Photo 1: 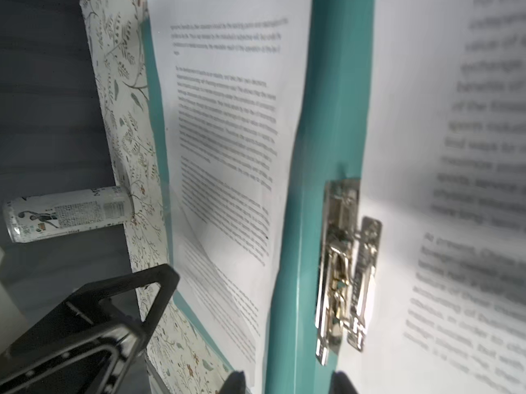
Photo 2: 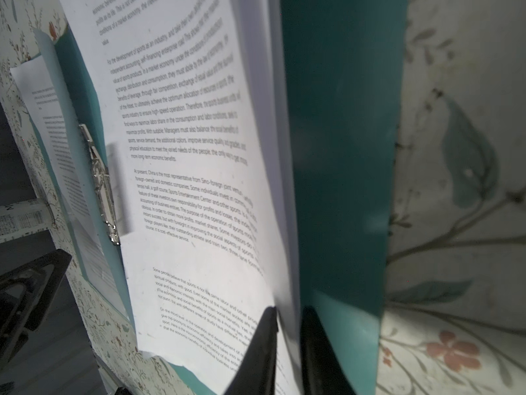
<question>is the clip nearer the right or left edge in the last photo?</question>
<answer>left</answer>
